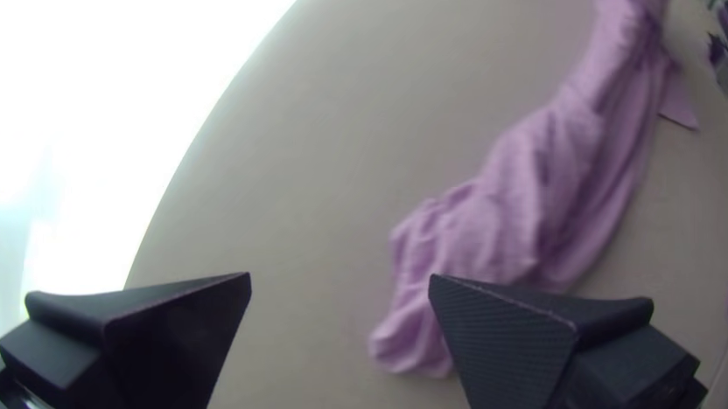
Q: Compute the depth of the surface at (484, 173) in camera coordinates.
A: Approx. 21.7cm.
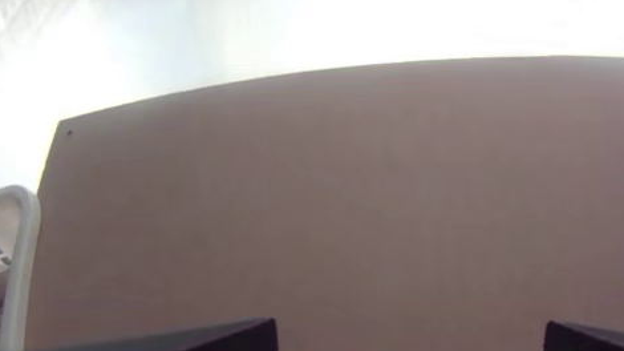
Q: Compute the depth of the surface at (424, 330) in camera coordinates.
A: Approx. 29.7cm.
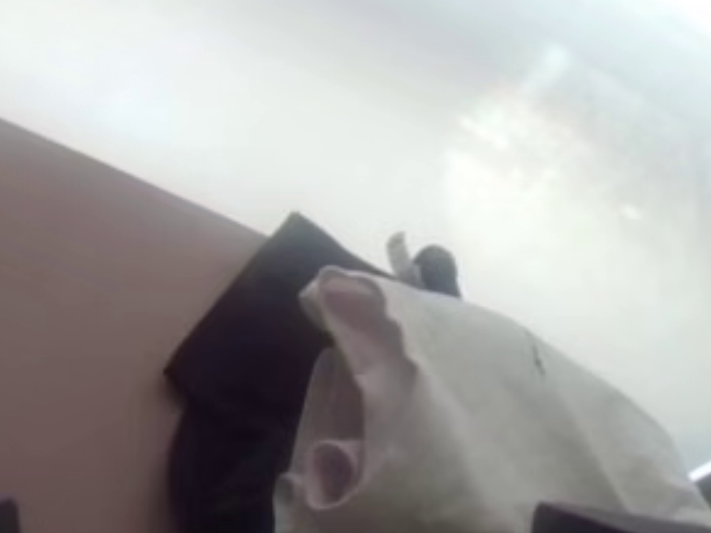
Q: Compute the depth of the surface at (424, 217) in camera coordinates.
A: Approx. 71.9cm.
